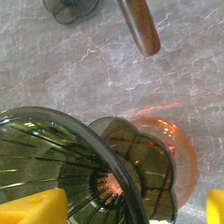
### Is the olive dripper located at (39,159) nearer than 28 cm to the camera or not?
Yes

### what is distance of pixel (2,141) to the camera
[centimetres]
Around 12.2 cm

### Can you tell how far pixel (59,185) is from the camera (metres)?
Around 0.145 m

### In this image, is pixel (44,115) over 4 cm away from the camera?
Yes

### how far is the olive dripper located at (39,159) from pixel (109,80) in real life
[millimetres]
Around 152 mm

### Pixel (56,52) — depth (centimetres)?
Around 30.9 cm

